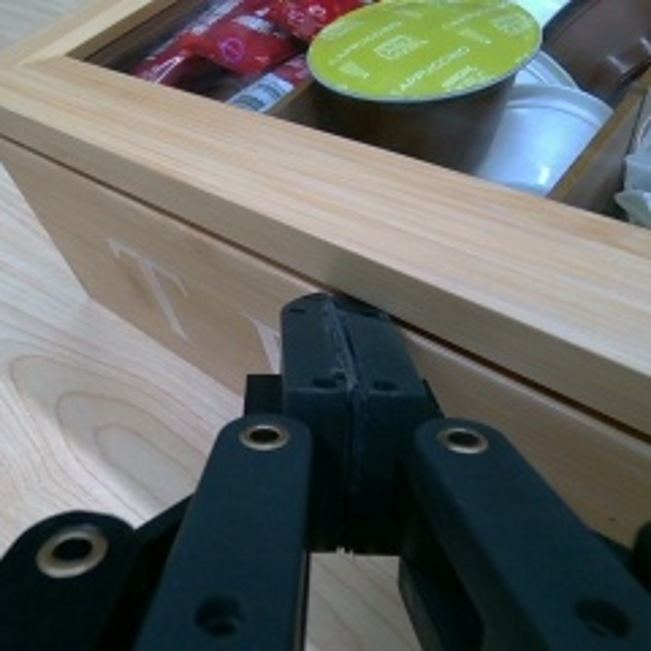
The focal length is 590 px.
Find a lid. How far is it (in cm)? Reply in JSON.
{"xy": [402, 50], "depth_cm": 13.4}
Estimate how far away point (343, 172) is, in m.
0.104
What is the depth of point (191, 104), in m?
0.129
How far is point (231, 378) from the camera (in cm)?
17.7
